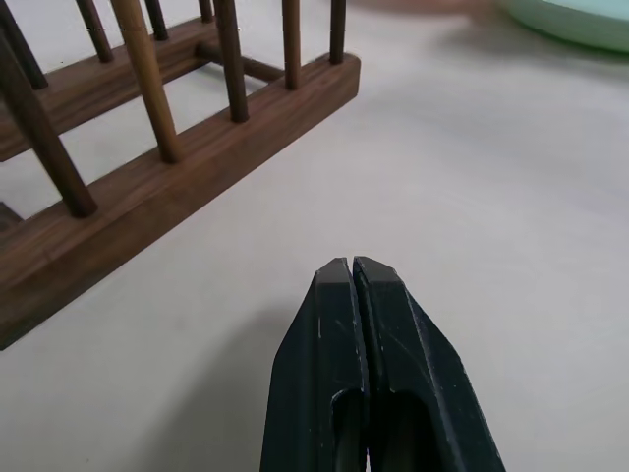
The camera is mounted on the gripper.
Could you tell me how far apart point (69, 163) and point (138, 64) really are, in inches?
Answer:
1.5 in.
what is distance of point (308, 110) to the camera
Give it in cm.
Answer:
18.9 cm.
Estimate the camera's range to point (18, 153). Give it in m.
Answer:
0.184 m.
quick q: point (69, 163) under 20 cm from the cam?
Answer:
Yep.
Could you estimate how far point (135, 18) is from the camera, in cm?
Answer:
11.1 cm.
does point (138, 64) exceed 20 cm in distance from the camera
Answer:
Nope.
